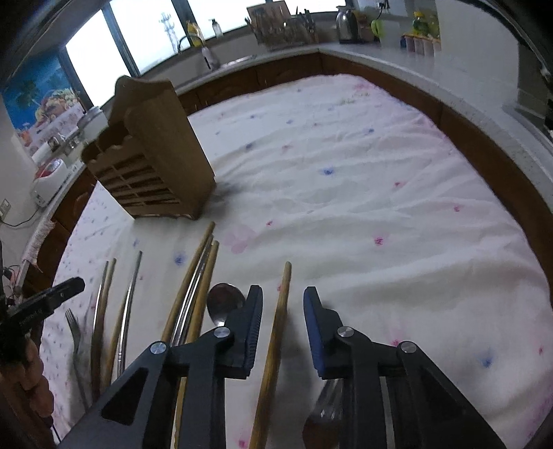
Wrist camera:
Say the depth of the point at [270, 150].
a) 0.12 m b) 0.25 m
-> b
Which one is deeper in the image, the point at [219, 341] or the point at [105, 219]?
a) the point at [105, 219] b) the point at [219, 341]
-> a
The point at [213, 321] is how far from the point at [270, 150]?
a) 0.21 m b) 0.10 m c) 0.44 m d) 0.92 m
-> a
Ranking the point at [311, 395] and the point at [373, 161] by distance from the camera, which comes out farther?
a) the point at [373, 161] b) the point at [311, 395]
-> a
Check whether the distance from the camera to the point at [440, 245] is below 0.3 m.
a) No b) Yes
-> b
